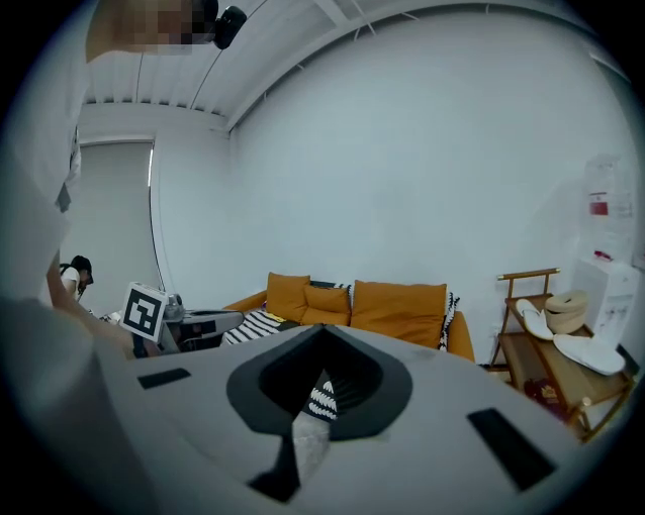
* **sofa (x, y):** (393, 307)
